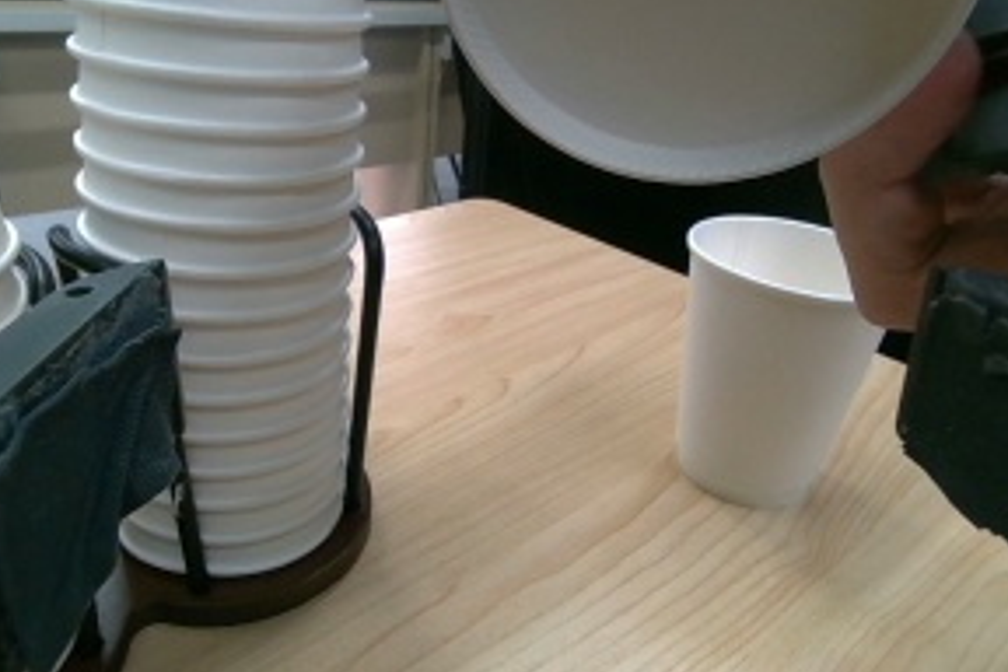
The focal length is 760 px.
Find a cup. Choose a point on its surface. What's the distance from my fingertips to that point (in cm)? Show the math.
Where the fingertips would meet: at (525, 330), depth ≈ 11.4 cm
Cup: at (778, 334), depth ≈ 29.2 cm
Forward = object depth − fingertip depth = 29.2 − 11.4 = 17.8 cm
Right of the fingertips ≈ 11.3 cm
Down from the fingertips ≈ 1.3 cm
Straight-line distance = √(forward² + right² + down²) = √(17.8² + 11.3² + 1.3²) = 21.1 cm
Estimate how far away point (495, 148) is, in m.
1.68
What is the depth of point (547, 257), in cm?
58.6
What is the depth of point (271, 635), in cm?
25.7
